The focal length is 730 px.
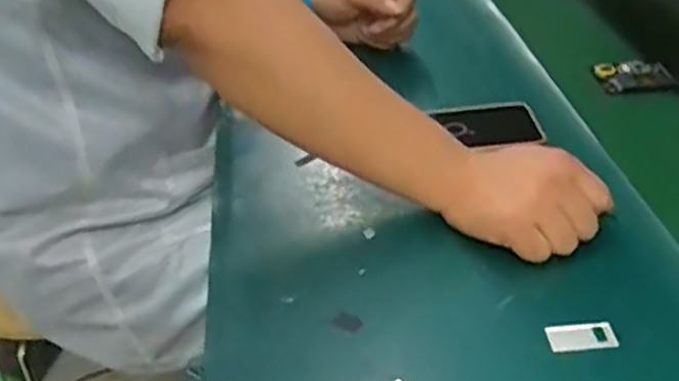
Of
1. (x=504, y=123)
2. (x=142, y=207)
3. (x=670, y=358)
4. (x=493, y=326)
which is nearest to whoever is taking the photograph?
(x=670, y=358)

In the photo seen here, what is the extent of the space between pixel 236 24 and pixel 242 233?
0.183 metres

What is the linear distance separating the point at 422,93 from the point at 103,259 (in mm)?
388

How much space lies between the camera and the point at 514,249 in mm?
534

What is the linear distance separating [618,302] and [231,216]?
320 millimetres

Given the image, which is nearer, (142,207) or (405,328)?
(405,328)

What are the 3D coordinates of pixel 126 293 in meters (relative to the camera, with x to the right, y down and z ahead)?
(-0.232, 0.113, 0.791)

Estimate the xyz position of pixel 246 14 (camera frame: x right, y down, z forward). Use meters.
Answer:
(-0.064, -0.120, 0.505)

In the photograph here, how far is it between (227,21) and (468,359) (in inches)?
11.23

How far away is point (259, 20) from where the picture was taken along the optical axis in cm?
50.5

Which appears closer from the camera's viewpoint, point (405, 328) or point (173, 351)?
point (405, 328)

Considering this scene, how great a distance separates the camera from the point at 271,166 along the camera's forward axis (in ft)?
2.191

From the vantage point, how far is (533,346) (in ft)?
1.578

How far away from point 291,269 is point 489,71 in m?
0.376

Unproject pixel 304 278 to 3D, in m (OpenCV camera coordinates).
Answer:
(-0.027, 0.068, 0.554)

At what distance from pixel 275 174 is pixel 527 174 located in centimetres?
23.0

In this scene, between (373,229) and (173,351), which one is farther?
(173,351)

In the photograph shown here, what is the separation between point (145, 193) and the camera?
781 mm

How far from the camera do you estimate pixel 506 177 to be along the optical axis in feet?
1.771

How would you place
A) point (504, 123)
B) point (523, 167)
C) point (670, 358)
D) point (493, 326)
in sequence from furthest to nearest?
1. point (504, 123)
2. point (523, 167)
3. point (493, 326)
4. point (670, 358)

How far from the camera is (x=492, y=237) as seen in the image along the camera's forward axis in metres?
0.537

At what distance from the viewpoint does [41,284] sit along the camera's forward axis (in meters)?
0.785

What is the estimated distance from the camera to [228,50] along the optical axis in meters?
0.532
